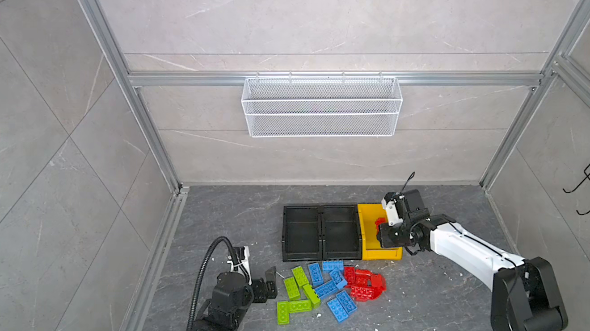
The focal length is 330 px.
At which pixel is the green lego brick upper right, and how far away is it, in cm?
(300, 277), 96.3 cm
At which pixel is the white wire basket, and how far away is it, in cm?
(372, 111), 95.8 cm
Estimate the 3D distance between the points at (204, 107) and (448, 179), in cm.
92.7
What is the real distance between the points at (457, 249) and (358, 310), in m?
0.390
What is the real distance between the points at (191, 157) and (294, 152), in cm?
37.4
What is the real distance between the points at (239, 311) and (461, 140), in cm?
91.1
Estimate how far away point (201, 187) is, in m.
1.234
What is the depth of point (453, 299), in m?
0.943
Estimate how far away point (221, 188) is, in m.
1.224
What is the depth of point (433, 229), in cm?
66.6
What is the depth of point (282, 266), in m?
1.006
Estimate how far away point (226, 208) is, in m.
1.162
